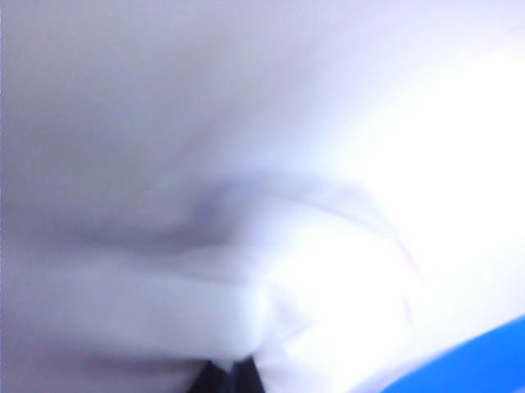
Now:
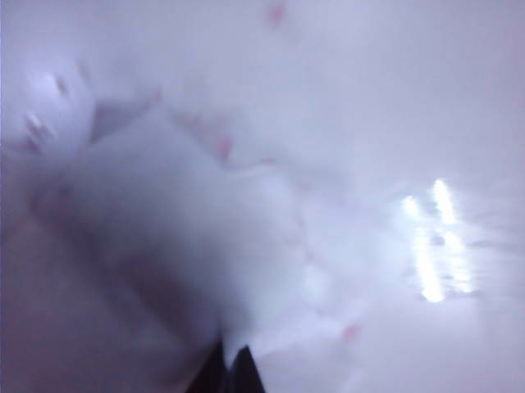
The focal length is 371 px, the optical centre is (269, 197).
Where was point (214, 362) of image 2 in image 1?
on the gripper
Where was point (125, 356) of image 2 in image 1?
out of view
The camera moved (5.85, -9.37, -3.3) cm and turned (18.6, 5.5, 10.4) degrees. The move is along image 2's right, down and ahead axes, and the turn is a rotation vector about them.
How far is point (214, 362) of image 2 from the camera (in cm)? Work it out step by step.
Same point in image 1: it moves with the camera, so can't triangulate
Estimated depth ≈ 8.4 cm
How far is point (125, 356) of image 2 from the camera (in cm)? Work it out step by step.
Same point in image 1: out of view, so can't triangulate
Estimated depth ≈ 12.0 cm
